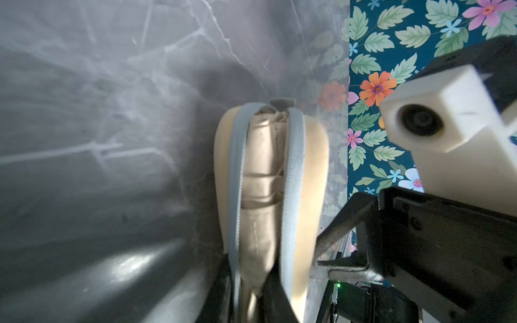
Input: What's the distance from the claw tips to the beige pouch @ column 260, row 178, in m?
Output: about 0.049 meters
